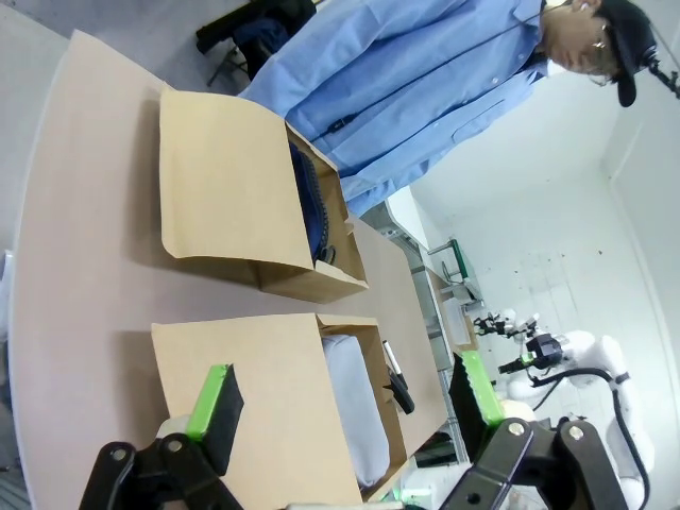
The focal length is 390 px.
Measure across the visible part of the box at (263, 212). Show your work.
Actual size ≈ 24.4 cm
Opposite edges: (262, 289), (265, 108)
Apparent size = √((265 - 262)² + (289 - 108)²) = 181 px
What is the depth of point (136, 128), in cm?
37.6
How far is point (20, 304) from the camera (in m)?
0.210
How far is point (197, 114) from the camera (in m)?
0.407
